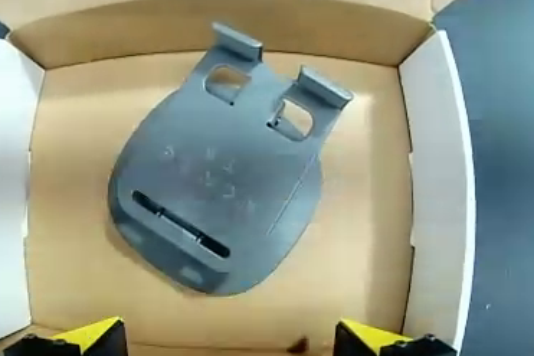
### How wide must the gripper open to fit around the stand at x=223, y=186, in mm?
Best guess: 73mm.

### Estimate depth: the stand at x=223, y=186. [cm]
Roughly 10cm from the viewpoint.

